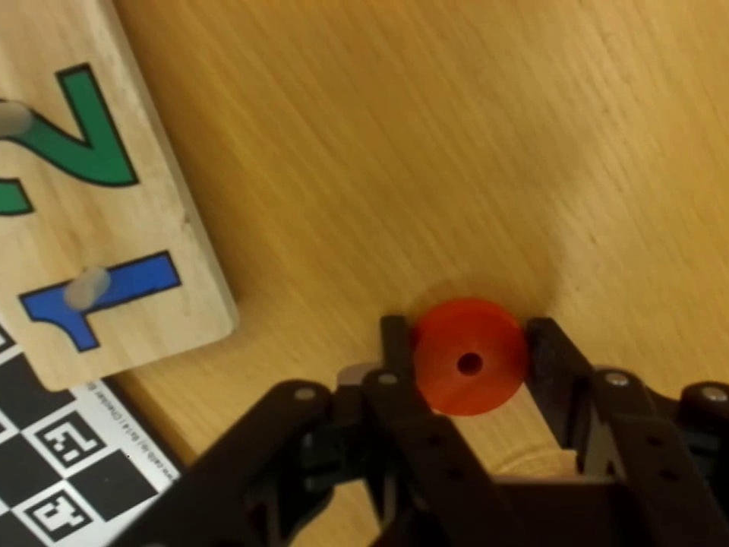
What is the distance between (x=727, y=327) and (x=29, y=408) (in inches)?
8.32

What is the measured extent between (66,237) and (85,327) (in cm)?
2.4

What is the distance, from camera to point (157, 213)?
137 millimetres

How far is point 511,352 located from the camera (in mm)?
161

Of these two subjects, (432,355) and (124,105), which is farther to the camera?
(432,355)

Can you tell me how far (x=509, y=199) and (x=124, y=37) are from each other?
10.6 centimetres

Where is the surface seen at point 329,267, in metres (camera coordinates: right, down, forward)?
(-0.010, -0.002, 0.161)

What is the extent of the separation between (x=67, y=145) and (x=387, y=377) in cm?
9.2

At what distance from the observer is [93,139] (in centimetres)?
13.1

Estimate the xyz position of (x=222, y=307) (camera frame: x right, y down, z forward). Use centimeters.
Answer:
(-3.7, 0.9, 14.7)

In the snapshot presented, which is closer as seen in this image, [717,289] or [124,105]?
[124,105]

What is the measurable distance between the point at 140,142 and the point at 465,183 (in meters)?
0.08

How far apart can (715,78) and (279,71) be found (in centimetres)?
11.4

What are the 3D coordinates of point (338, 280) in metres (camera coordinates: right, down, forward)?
(-0.008, 0.002, 0.162)

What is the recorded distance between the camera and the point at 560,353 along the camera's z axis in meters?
0.14

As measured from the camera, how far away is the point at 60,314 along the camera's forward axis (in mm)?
143

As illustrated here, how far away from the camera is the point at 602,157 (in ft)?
0.50

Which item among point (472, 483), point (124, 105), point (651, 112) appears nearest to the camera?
point (472, 483)

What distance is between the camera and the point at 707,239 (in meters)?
0.16

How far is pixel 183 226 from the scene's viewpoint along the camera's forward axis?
13.9 centimetres

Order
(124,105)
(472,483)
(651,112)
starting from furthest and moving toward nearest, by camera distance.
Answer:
(651,112) > (124,105) > (472,483)

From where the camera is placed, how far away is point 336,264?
160 millimetres

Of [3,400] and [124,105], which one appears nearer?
[124,105]
